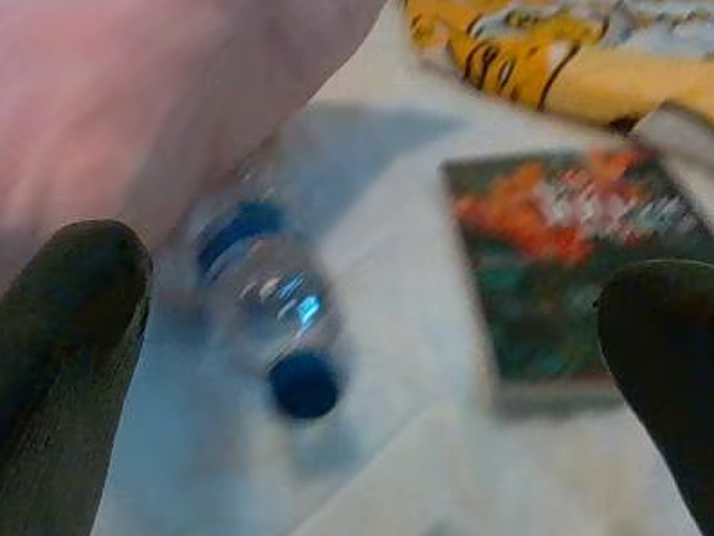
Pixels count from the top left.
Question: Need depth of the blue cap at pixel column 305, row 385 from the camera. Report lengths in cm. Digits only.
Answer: 28.2

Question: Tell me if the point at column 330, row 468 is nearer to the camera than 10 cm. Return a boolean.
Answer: false

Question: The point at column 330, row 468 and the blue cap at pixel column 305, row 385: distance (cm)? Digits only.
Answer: 4.6

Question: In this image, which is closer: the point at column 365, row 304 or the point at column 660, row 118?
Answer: point at column 365, row 304

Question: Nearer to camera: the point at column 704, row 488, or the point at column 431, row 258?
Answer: point at column 704, row 488

